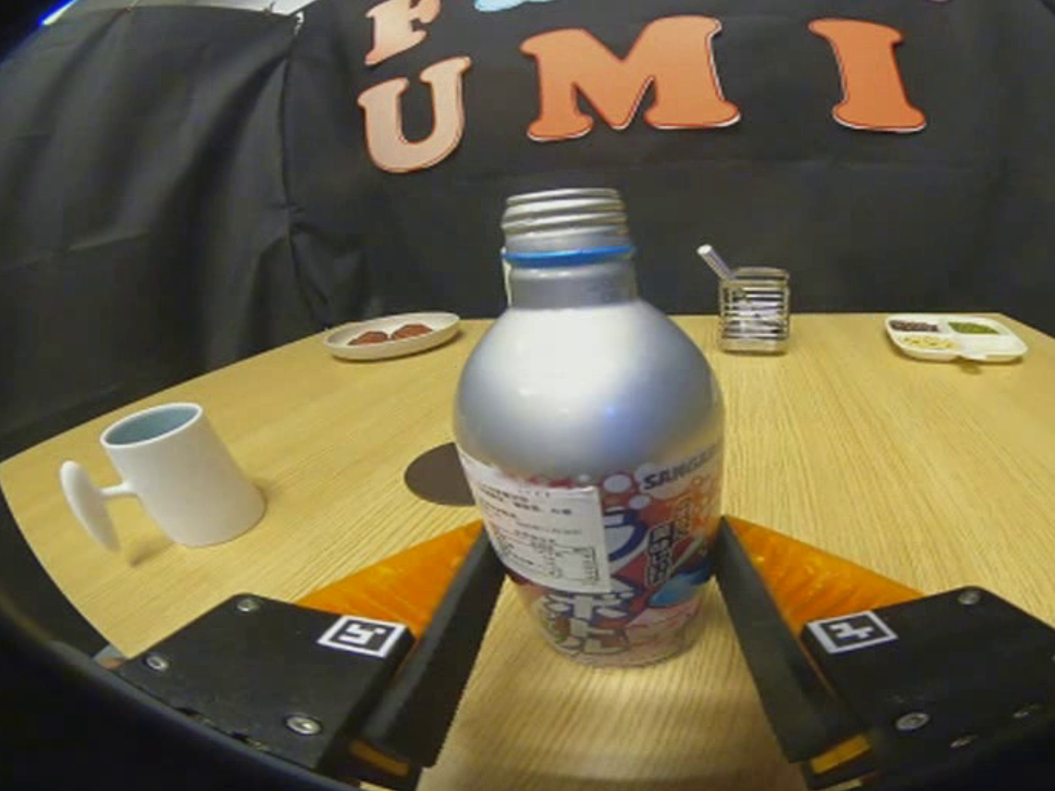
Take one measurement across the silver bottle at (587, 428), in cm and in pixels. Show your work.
Real size ~ 6.3 cm
Endpoints: (454, 428), (723, 428)
Size in pixels = 723 - 454 = 269 px
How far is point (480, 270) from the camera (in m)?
0.986
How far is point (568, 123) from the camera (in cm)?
81.7
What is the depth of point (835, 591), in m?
0.096
